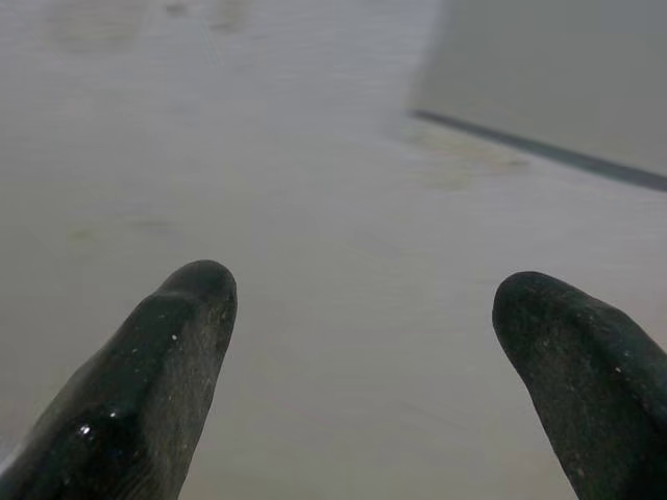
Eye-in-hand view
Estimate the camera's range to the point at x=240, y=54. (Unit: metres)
Close to 0.291 metres.
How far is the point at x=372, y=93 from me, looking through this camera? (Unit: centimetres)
I'd estimate 29.2 centimetres.
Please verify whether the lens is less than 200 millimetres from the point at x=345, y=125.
No
